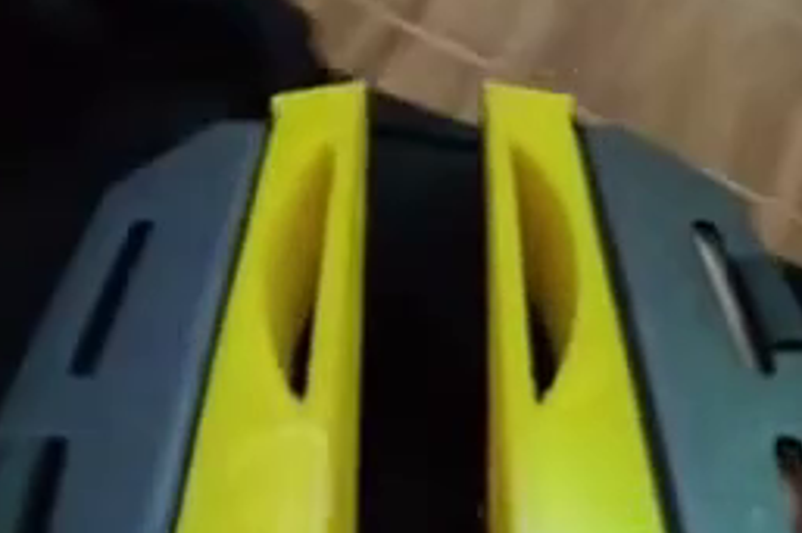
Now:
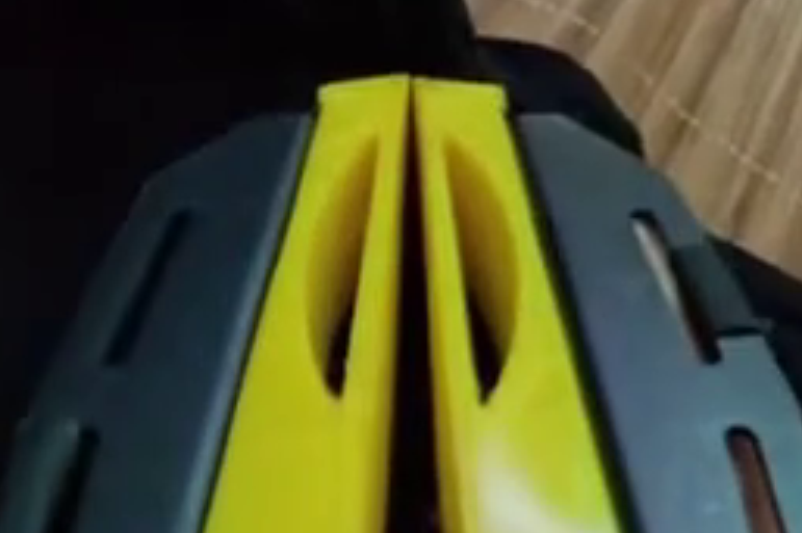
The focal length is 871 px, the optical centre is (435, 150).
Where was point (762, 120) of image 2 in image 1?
[483, 21]
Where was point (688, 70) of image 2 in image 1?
out of view
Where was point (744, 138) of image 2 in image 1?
[461, 38]
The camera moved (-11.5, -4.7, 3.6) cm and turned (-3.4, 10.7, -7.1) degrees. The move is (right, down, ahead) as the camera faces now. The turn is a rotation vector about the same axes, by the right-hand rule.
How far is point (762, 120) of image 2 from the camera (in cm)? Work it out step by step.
Same point in image 1: (483, 21)
Lens distortion: too large to triangulate
Depth ≈ 22.1 cm
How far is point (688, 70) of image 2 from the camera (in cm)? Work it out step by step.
Same point in image 1: out of view, so can't triangulate
Depth ≈ 22.1 cm
